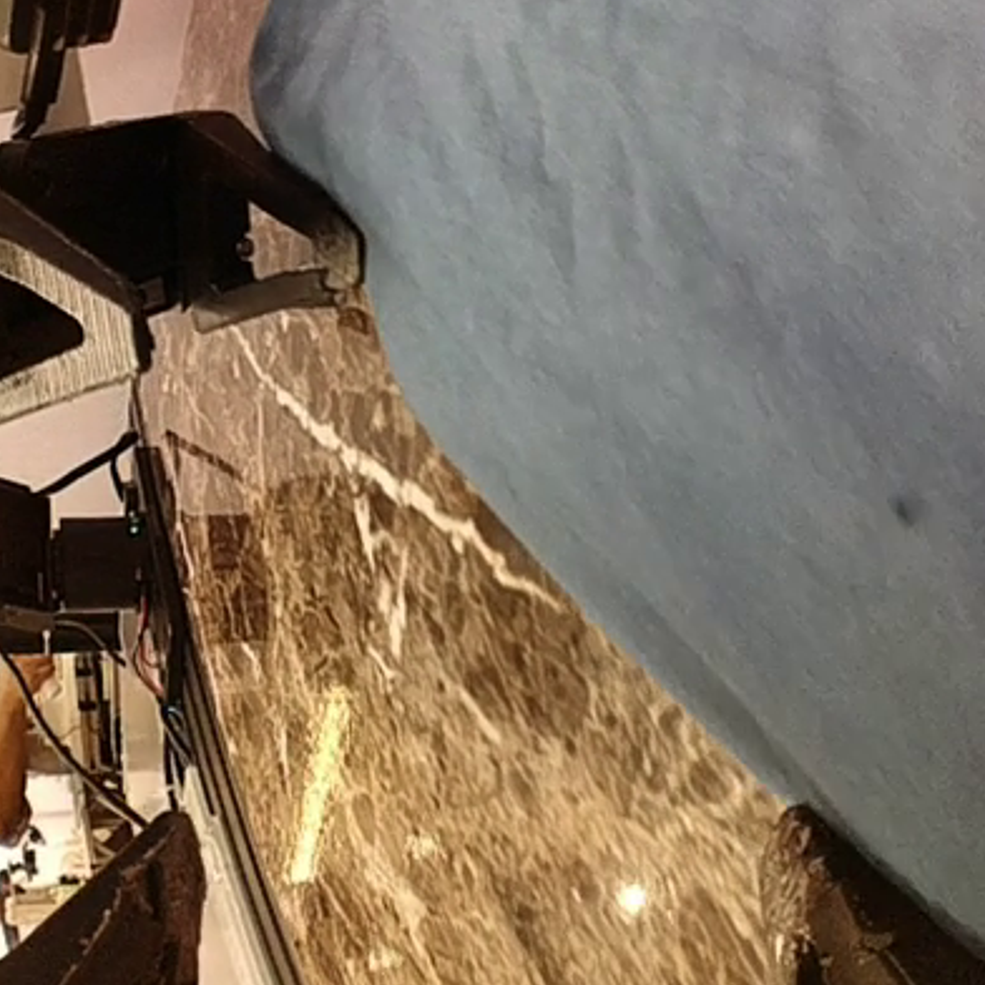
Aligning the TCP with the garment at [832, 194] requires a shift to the right.
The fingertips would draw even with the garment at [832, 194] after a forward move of 22 mm.
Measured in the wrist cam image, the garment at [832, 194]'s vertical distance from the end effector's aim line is 73 mm up.
